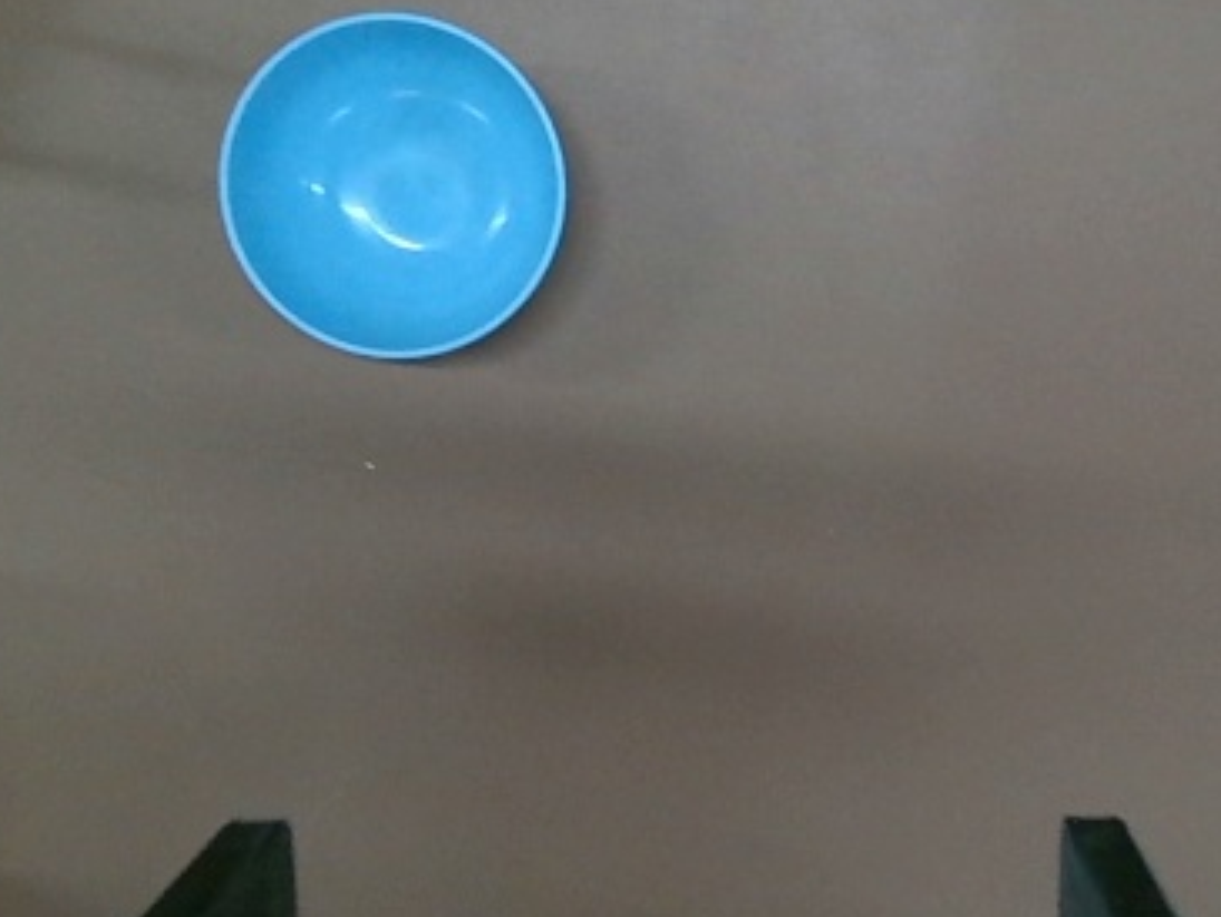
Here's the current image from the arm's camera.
If you ran np.fliplr on the photo, which side would the round glossy blue bowl @ (393, 165) appear on, right or left? Format: JSON
Answer: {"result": "right"}
If the round glossy blue bowl @ (393, 165) slid sideways at a constant speed, which way, right or left, would get it out of the photo sooner? Format: JSON
Answer: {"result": "left"}
